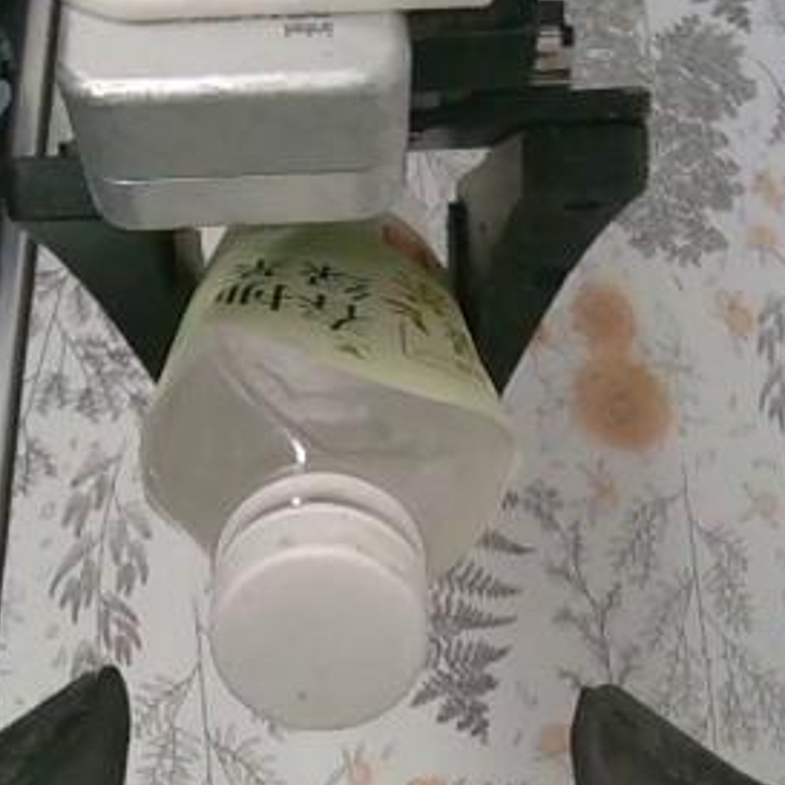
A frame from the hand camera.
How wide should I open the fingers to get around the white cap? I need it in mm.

28 mm

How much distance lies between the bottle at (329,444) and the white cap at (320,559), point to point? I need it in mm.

33 mm

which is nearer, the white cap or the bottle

the white cap

